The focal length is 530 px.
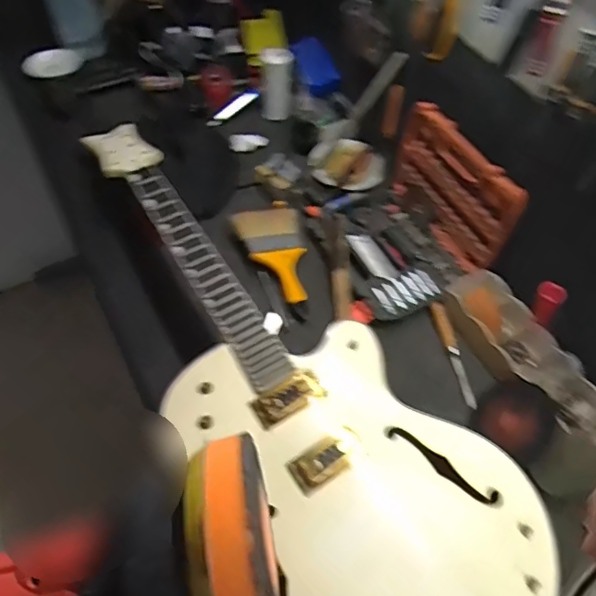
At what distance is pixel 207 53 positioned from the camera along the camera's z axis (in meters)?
1.185

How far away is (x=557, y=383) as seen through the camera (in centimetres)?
77.8

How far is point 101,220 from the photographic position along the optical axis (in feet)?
3.311

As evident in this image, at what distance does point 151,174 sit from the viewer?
0.902 meters

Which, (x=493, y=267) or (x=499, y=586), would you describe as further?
(x=493, y=267)

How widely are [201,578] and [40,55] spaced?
3.946ft

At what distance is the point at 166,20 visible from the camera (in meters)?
1.186

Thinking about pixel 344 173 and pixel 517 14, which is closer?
pixel 517 14

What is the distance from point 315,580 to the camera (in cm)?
57.8

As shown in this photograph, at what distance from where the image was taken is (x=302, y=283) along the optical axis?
0.895 metres

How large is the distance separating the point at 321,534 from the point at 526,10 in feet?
2.107

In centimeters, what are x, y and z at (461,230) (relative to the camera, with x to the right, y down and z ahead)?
(27.2, -11.3, 88.3)

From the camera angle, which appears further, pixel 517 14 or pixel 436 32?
pixel 436 32

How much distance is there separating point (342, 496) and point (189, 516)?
0.370m

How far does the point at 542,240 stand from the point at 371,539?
18.40 inches

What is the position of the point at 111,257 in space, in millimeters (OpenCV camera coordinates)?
(-371, -80, 1062)

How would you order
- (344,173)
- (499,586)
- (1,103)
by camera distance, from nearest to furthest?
1. (499,586)
2. (344,173)
3. (1,103)

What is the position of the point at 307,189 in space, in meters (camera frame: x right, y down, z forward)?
(0.017, -0.201, 0.983)

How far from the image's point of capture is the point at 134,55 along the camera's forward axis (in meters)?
1.162

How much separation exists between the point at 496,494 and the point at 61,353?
1493mm

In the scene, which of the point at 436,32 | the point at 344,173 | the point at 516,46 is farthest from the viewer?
the point at 344,173

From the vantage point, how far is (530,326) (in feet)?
2.750

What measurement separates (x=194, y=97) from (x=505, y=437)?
906mm
